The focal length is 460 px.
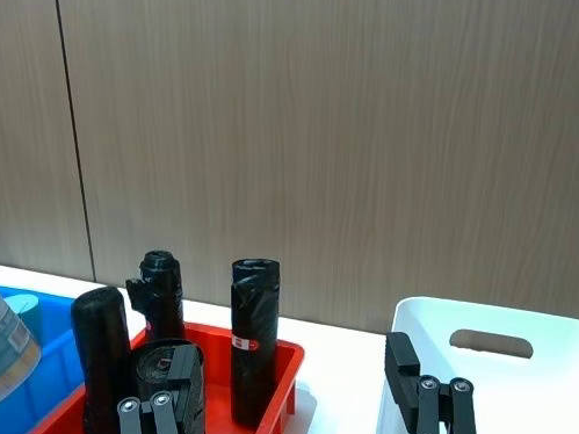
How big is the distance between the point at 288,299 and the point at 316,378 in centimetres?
13.8

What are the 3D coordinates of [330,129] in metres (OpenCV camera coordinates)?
(0.049, -0.107, 0.555)

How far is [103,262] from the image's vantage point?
0.727 metres

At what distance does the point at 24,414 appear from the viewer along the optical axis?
0.435 metres

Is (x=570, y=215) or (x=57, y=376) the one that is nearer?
(x=57, y=376)

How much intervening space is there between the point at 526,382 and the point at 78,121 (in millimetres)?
658

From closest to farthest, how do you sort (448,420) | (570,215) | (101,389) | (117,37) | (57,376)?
(448,420) → (101,389) → (57,376) → (570,215) → (117,37)

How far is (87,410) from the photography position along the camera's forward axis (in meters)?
0.380

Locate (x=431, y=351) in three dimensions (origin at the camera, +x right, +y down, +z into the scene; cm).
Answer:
(14.8, 14.0, 48.2)

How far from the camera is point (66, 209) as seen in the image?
714mm

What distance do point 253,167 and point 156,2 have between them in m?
0.242

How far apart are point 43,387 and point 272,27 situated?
46.3 centimetres

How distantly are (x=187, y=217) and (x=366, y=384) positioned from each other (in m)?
0.328

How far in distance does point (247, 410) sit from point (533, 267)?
36.1 centimetres

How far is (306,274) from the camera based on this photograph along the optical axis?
627mm

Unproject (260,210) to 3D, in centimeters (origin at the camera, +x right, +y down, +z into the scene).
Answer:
(-3.9, -0.9, 61.7)

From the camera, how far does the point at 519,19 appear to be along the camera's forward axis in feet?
1.514

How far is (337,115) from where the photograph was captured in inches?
21.56

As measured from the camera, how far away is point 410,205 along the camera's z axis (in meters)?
0.555

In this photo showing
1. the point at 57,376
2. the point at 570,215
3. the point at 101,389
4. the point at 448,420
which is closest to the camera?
the point at 448,420

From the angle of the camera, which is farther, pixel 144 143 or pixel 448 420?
pixel 144 143

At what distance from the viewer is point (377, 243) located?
583mm

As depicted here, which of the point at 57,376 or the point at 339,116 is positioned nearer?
the point at 57,376
